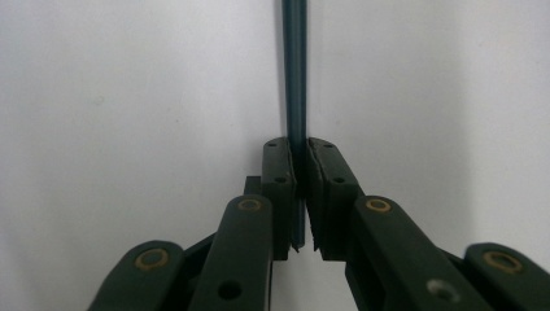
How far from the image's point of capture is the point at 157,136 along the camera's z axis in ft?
0.327

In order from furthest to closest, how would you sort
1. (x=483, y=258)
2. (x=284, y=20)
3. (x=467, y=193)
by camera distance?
(x=467, y=193) → (x=284, y=20) → (x=483, y=258)

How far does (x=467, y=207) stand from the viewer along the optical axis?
114 millimetres

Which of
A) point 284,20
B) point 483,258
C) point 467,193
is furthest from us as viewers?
point 467,193

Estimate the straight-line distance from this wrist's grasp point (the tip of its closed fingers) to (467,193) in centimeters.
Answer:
6.9

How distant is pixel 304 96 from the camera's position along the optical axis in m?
0.099

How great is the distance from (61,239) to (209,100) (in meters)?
0.077

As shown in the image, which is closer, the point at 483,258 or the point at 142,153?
the point at 483,258

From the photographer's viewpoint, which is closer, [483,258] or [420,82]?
[483,258]

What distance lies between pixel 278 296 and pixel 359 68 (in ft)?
0.313

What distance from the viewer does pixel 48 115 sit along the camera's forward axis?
96mm

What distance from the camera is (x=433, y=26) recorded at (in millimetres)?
99

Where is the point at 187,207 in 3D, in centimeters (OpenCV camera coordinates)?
(-3.3, 2.0, 10.6)

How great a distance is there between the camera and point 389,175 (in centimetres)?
10.8

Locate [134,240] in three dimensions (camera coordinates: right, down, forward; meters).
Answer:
(-0.053, 0.032, 0.107)

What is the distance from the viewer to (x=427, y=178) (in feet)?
0.360

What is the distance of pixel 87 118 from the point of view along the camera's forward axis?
9.7 centimetres

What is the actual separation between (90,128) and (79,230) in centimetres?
3.9

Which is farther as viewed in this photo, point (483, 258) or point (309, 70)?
point (309, 70)

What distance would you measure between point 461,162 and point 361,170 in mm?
40

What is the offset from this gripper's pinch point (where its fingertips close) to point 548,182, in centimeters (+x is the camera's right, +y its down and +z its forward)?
(10.2, 0.4, 0.2)

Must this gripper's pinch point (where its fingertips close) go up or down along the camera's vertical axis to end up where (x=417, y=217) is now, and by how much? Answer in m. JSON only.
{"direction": "down", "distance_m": 0.018}

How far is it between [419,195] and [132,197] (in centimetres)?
11.0

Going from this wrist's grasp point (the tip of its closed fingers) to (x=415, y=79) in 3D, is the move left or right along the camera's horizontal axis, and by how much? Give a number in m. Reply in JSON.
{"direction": "right", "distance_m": 0.042}

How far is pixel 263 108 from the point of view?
10.0cm

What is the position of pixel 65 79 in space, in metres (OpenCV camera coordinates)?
(-0.070, -0.025, 0.094)

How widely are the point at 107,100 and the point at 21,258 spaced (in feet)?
0.229
